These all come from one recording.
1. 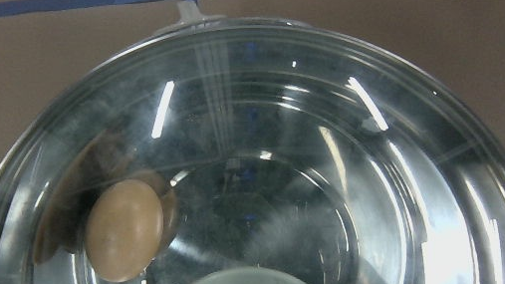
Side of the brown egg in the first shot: left.
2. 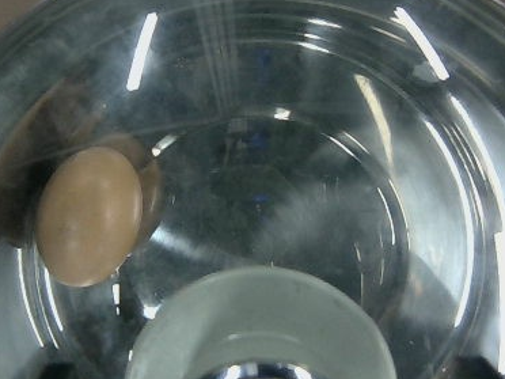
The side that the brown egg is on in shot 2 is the left.
